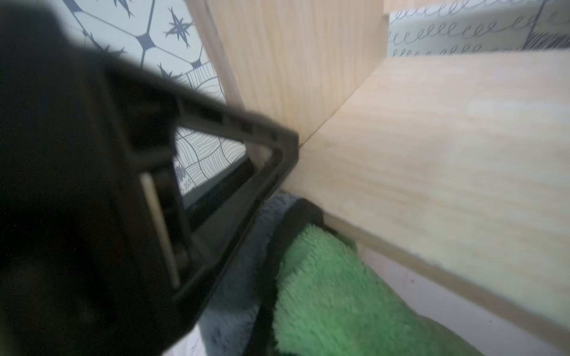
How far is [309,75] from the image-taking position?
4.43 inches

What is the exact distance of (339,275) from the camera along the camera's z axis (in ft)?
0.242

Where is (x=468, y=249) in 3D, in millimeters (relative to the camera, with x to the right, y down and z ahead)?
(61, 22, 65)

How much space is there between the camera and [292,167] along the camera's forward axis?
0.106 m

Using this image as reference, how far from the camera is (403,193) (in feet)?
0.278

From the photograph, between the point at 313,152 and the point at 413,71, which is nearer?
the point at 313,152

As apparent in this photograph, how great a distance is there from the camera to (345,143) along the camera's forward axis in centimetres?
11.6

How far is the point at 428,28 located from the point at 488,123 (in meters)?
0.307

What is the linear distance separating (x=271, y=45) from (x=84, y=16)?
32.1 centimetres

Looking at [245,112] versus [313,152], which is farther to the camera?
[313,152]

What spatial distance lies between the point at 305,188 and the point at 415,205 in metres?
0.046

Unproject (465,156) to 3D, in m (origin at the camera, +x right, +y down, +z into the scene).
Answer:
(0.081, -0.008, 0.088)

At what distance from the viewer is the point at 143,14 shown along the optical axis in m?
0.290

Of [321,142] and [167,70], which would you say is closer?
[321,142]

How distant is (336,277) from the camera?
0.073m

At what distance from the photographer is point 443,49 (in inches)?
12.17

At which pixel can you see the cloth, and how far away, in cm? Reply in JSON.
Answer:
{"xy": [324, 292], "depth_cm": 7.0}
